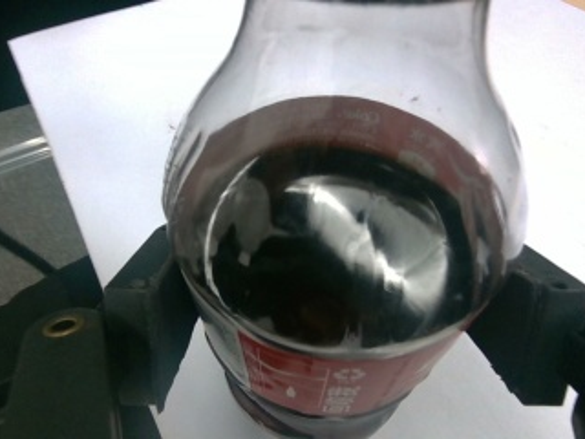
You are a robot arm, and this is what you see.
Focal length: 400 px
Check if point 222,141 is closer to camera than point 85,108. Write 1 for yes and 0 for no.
1
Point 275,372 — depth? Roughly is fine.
7 cm
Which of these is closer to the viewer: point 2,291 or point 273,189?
point 273,189
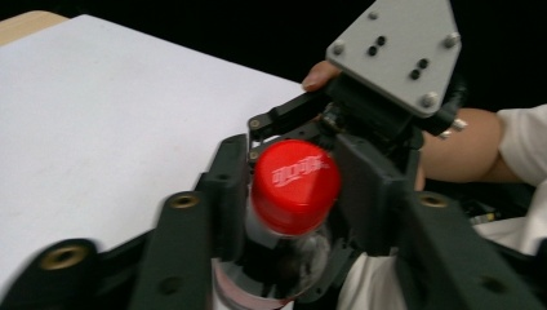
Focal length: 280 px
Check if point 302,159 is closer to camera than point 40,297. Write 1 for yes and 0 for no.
0
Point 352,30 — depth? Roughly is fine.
13 cm
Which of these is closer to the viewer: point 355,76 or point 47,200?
point 355,76
